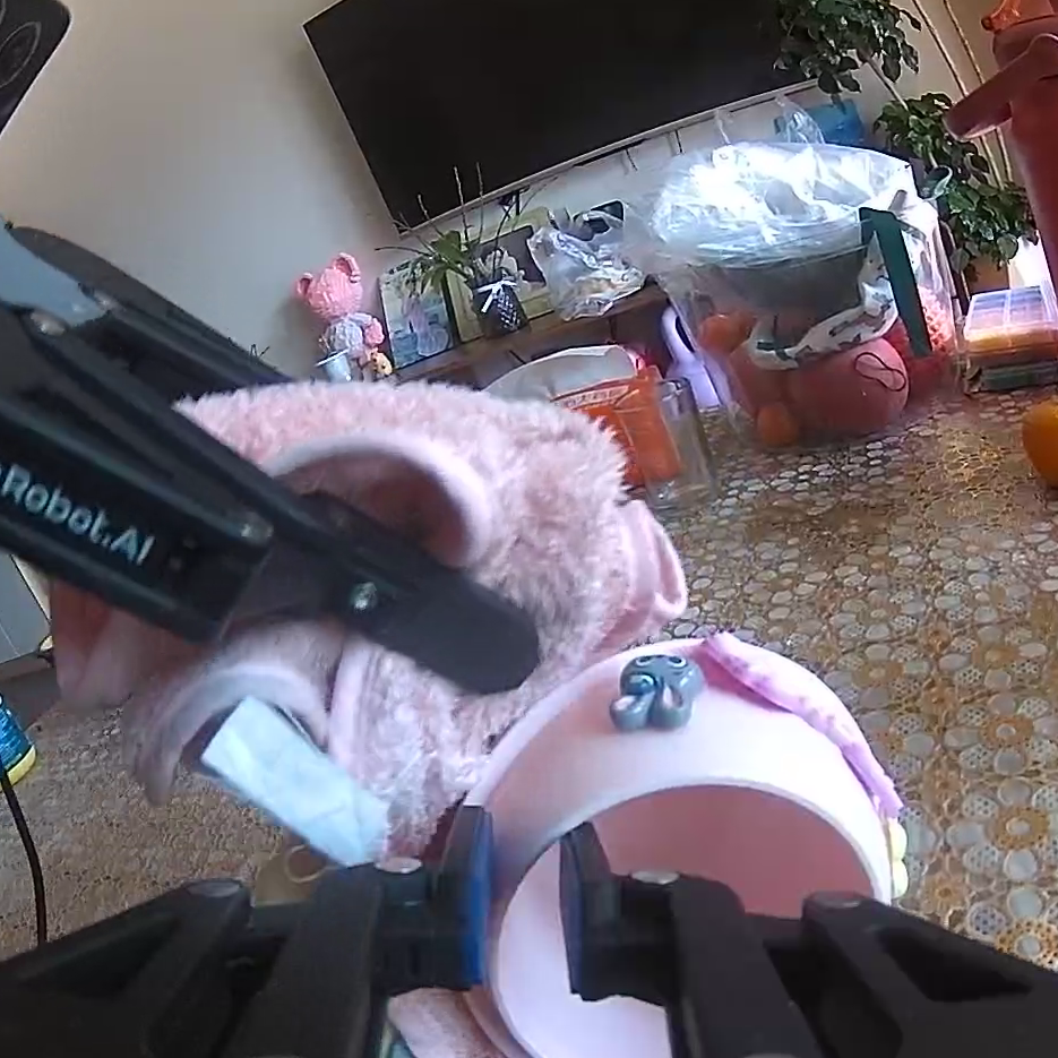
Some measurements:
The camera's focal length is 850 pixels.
the small grey charm z distance from camera = 15 cm
